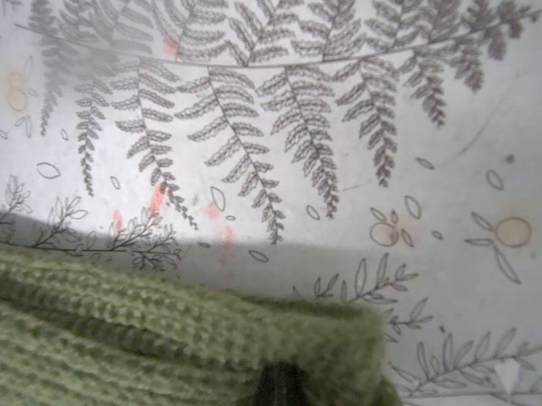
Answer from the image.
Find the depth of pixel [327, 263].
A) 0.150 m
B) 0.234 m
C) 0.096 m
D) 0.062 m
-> C
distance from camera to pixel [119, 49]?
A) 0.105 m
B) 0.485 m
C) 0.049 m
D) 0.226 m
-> A
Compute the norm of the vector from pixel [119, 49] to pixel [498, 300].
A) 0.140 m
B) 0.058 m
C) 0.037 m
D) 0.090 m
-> A
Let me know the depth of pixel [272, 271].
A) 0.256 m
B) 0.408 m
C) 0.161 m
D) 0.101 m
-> D
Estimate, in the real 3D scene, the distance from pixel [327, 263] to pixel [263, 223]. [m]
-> 0.024 m
